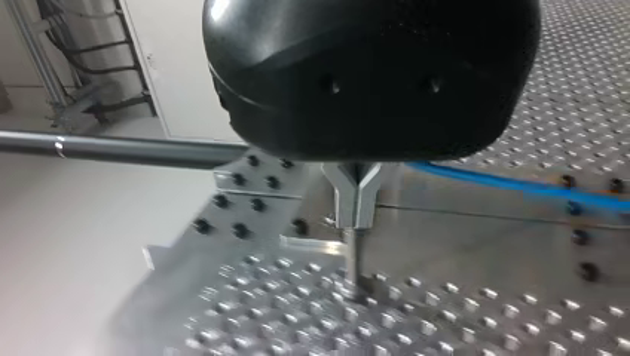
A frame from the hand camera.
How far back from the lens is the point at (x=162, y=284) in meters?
0.28

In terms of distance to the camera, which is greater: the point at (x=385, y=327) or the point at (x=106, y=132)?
point at (x=106, y=132)

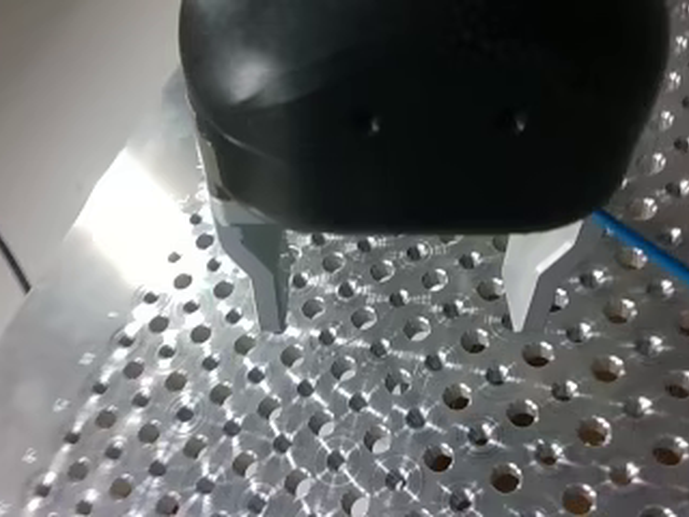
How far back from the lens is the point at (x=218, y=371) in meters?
0.23

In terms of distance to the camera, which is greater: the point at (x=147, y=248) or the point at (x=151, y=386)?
point at (x=147, y=248)

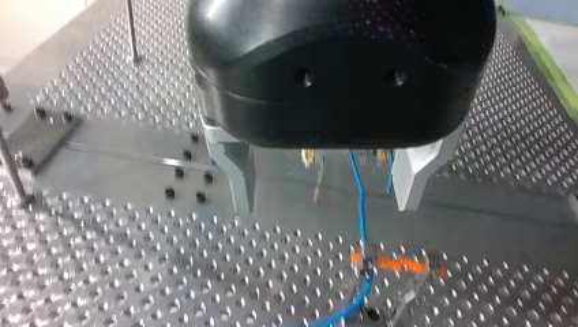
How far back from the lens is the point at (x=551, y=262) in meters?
0.41

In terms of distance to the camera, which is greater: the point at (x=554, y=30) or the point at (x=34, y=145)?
point at (x=554, y=30)

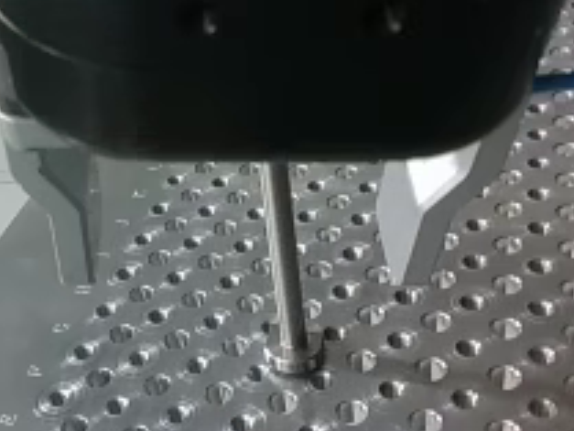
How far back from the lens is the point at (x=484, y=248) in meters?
0.30

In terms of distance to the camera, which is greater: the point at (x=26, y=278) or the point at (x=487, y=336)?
point at (x=26, y=278)

